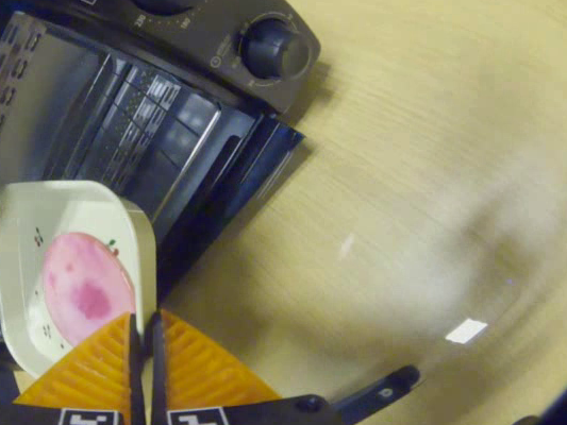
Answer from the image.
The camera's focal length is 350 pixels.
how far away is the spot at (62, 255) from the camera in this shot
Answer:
16.1 cm
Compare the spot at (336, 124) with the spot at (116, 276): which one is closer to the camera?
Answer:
the spot at (116, 276)
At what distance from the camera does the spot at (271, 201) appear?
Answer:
23.0 cm
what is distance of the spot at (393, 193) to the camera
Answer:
19.0 cm
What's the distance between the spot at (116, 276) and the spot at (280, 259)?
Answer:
10.6 cm
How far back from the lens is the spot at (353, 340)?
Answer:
18.5 cm
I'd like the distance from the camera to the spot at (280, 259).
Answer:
22.1 cm
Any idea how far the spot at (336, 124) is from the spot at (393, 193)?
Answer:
6.1 cm
